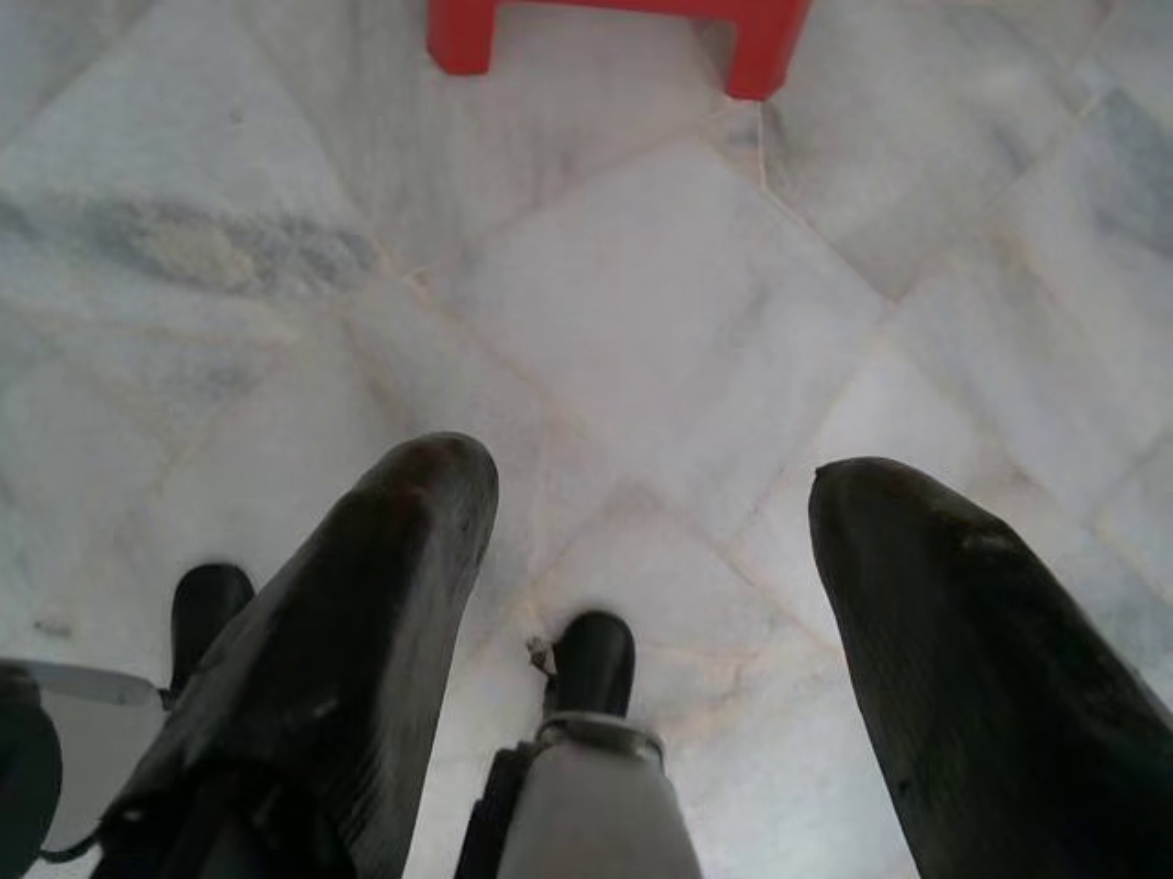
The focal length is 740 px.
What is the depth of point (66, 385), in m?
0.654
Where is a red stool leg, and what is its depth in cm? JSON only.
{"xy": [772, 26], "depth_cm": 60.7}
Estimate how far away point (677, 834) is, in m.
0.256
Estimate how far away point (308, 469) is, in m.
0.657
